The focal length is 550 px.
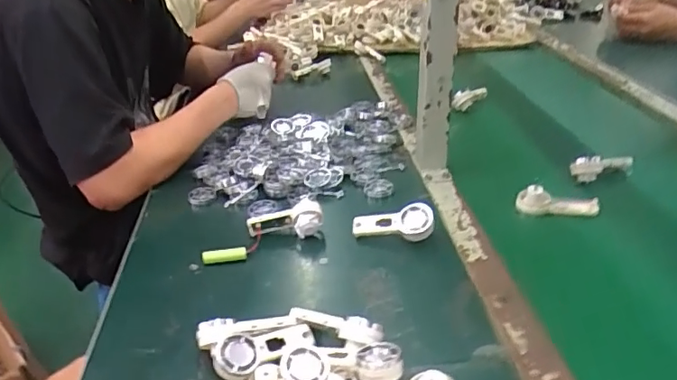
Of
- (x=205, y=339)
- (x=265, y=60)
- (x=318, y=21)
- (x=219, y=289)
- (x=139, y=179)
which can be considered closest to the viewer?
(x=205, y=339)

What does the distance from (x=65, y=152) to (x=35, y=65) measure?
0.117 meters

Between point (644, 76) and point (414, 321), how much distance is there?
4.038 feet

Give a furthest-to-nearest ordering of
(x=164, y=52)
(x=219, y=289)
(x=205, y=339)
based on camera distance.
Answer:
(x=164, y=52)
(x=219, y=289)
(x=205, y=339)

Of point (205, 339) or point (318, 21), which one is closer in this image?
point (205, 339)

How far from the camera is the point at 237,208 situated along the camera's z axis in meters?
0.732

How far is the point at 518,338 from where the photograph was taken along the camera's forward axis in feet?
1.730

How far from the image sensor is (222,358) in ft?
1.527

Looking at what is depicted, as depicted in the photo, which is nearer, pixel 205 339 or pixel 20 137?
pixel 205 339

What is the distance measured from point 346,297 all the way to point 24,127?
55.4 centimetres

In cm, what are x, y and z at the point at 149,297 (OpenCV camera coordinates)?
(-20.8, 11.8, 58.5)

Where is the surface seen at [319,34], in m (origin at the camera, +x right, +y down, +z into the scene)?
(-0.050, -0.381, 1.383)

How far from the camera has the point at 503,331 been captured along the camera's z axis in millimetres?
536

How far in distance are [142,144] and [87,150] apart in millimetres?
74

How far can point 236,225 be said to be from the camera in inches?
27.74

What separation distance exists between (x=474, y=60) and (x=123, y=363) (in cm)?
118.0

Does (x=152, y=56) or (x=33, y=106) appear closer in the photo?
(x=33, y=106)

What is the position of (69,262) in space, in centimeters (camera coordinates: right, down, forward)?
(-51.1, 13.6, 100.0)

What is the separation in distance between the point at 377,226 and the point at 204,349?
0.261m

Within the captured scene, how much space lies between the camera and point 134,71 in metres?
0.947

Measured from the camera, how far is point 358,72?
124.8 cm

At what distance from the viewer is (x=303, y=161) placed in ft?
2.643

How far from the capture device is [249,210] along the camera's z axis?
28.50 inches
